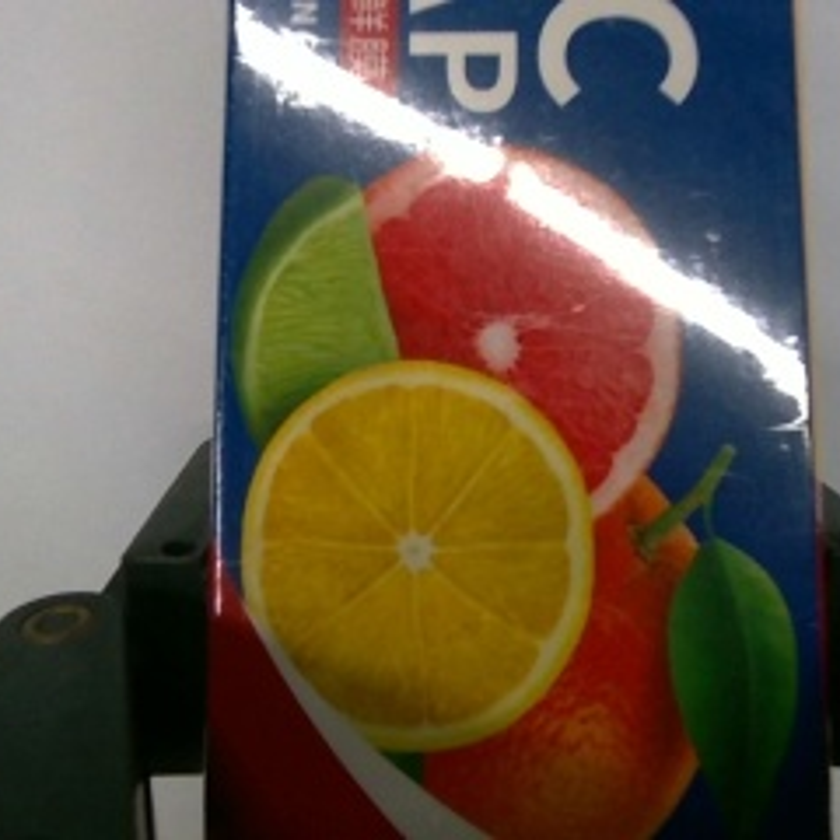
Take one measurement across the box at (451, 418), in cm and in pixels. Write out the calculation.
Real span ≈ 4.5 cm
Edge pixels: (218, 418), (806, 418)
Span in the image = 806 - 218 = 588 px
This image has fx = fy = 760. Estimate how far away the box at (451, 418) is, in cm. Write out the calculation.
Depth = focal length · real span / span in the image = 760 · 4.5 / 588 = 5.8 cm
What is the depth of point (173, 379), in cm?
12.0
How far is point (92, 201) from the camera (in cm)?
12.2
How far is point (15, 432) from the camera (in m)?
0.12
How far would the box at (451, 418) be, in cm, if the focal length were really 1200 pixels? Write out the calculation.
Depth = focal length · real span / span in the image = 1200 · 4.5 / 588 = 9.2 cm
